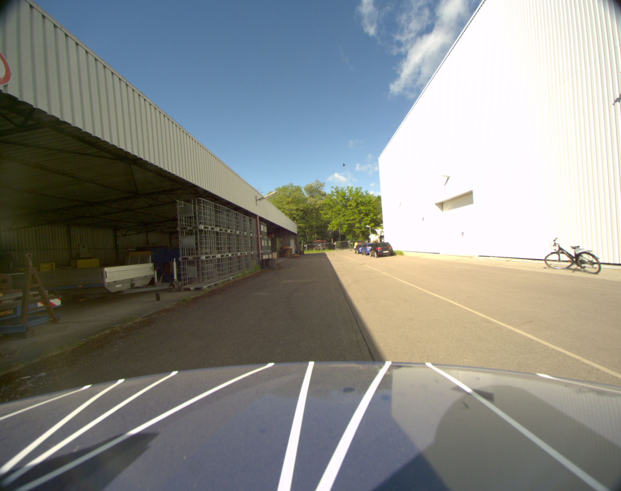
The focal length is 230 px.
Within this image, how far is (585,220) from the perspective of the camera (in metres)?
8.44

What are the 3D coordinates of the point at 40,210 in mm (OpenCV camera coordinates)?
(-15313, -1956, 13080)

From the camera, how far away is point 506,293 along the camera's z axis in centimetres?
626

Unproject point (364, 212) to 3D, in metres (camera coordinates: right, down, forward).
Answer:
(12.33, -7.50, 51.41)

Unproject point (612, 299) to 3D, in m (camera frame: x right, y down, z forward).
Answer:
(6.80, 1.20, 5.06)

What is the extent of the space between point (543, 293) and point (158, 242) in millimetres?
31259

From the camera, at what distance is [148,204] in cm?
1515

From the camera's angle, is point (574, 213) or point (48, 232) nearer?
point (574, 213)

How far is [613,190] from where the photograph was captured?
758cm

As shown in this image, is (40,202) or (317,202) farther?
(317,202)

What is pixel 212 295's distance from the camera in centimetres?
825

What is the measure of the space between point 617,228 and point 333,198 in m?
45.5

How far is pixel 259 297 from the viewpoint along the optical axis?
25.6 ft

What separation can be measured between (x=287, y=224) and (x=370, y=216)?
82.7 ft

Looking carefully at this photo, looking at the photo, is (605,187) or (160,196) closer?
(605,187)

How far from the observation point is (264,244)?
57.6 ft

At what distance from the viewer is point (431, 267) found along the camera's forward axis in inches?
498

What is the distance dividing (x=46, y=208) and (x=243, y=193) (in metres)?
10.9

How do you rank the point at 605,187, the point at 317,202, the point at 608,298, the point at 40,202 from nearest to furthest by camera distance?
the point at 608,298 → the point at 605,187 → the point at 40,202 → the point at 317,202

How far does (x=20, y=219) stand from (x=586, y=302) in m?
24.4

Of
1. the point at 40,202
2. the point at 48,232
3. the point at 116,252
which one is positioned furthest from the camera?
the point at 116,252

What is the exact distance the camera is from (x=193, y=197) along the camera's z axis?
15169 millimetres

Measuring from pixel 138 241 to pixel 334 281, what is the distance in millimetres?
23124
